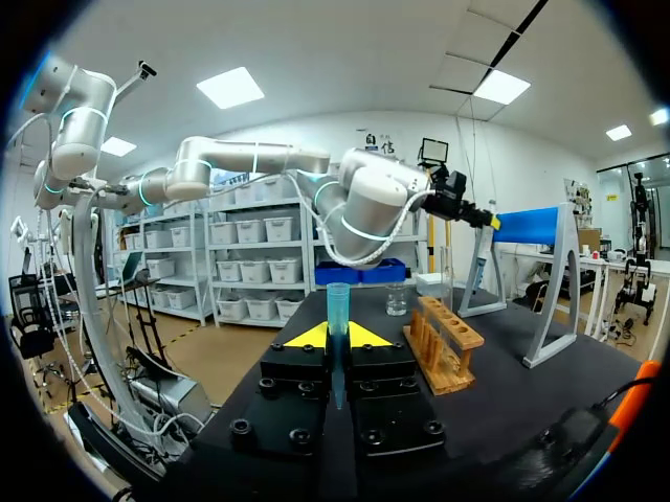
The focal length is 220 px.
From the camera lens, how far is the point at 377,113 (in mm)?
2523

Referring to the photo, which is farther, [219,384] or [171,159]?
[171,159]

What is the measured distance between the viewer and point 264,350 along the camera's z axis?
1745 mm

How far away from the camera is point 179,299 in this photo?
2290mm

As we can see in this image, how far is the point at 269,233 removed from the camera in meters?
2.129

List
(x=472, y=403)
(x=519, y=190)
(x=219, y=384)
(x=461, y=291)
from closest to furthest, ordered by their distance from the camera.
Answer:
1. (x=472, y=403)
2. (x=461, y=291)
3. (x=219, y=384)
4. (x=519, y=190)

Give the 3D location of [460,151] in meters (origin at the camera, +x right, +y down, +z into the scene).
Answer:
(1.613, -1.245, 2.457)

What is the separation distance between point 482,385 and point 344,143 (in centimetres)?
275.4

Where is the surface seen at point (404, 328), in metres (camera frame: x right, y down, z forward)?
(0.150, 0.196, 0.469)

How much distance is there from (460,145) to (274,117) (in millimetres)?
2530

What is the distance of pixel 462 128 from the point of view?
8.018 feet

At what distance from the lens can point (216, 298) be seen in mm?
2329

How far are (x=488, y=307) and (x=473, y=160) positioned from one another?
273.4 cm

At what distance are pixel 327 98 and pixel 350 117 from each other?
42.9 cm

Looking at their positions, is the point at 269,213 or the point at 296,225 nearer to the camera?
the point at 296,225

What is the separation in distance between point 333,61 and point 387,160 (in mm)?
1930

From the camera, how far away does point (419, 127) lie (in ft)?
8.177

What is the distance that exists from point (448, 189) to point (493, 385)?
0.388m

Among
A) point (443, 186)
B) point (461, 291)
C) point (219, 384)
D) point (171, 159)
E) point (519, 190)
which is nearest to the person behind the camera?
point (443, 186)

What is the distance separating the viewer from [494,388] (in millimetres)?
211

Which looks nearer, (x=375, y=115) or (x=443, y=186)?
(x=443, y=186)

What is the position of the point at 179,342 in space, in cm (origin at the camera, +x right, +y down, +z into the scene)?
(-165.1, 101.7, 166.6)

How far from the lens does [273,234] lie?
213.1 cm
